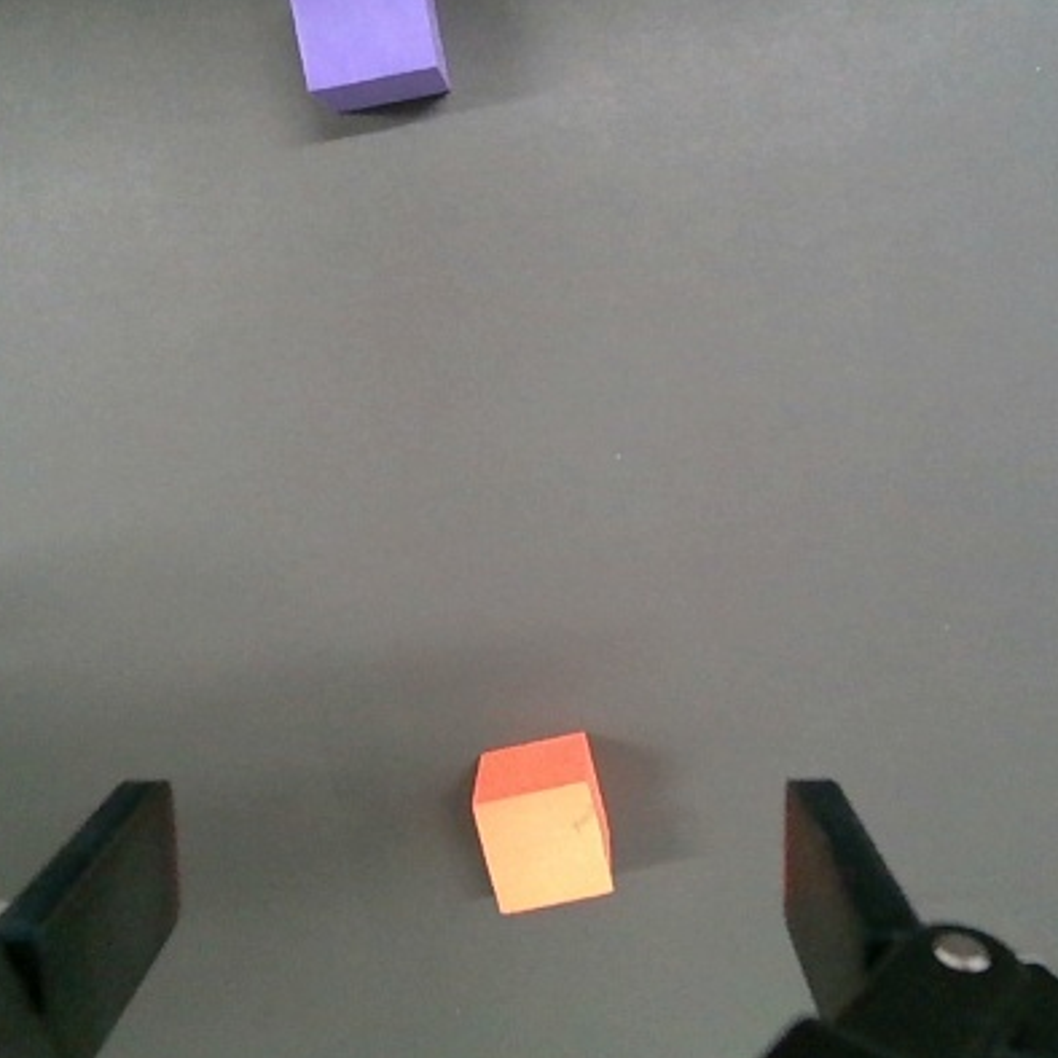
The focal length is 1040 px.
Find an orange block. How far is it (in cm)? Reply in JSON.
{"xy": [543, 825], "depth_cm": 53.4}
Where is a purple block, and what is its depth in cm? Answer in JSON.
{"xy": [366, 25], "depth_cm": 47.6}
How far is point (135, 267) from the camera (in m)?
0.552
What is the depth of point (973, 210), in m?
0.533
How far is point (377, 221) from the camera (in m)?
0.544
